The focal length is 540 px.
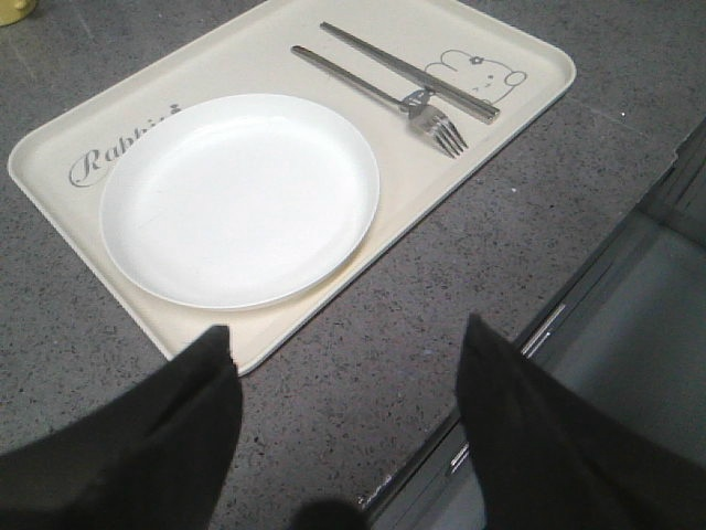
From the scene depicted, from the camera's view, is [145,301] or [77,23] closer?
[145,301]

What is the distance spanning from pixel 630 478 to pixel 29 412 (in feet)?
1.059

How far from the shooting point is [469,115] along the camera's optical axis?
1.365ft

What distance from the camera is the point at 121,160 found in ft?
1.238

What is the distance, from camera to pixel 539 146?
39.6cm

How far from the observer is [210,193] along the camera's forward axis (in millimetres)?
380

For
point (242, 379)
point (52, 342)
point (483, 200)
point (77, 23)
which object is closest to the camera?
point (242, 379)

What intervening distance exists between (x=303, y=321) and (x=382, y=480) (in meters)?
0.096

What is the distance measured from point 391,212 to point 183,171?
0.154 meters

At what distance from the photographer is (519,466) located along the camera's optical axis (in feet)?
0.292

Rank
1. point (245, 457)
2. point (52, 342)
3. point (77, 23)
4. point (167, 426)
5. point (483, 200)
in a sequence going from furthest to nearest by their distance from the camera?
point (77, 23) → point (483, 200) → point (52, 342) → point (245, 457) → point (167, 426)

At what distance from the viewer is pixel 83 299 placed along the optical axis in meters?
0.341

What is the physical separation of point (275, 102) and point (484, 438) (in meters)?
0.350

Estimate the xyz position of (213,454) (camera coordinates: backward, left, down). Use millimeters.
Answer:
(-97, 25, 38)

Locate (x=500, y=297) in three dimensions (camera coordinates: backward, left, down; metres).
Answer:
(-0.328, -0.089, 0.034)

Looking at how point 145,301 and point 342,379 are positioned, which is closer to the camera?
point 342,379

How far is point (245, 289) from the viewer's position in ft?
1.092

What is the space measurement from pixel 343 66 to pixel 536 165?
0.597 feet

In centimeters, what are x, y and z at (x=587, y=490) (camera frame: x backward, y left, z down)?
(-7.0, -3.0, 3.2)

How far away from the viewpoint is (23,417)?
29.9cm

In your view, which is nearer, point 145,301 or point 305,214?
point 145,301

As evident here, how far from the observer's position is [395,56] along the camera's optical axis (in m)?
0.462

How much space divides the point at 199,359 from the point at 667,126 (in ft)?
1.361
